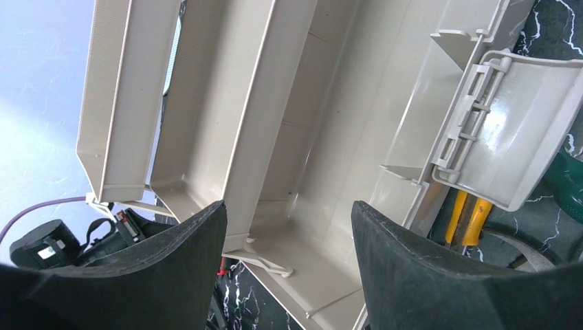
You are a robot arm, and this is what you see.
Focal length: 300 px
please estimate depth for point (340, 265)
~0.371 metres
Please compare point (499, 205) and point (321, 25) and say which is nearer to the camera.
point (499, 205)
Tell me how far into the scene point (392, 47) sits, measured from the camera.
~0.337 metres
